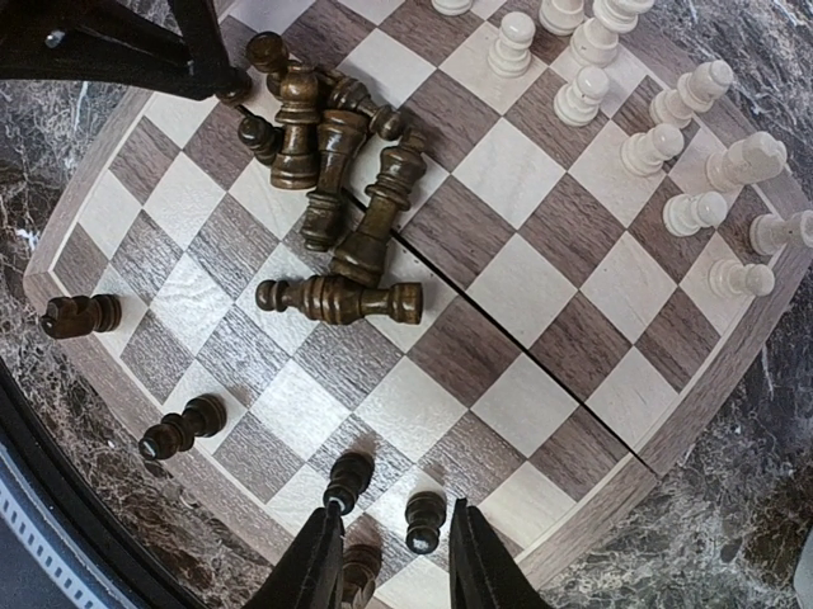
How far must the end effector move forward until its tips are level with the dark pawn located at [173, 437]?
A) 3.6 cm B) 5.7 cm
A) 3.6 cm

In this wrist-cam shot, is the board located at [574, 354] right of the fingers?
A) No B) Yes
B) Yes

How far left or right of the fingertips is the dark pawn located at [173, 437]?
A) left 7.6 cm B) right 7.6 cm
A) left 7.6 cm

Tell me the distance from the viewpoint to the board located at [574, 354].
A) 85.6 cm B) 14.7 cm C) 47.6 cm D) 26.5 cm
B) 14.7 cm

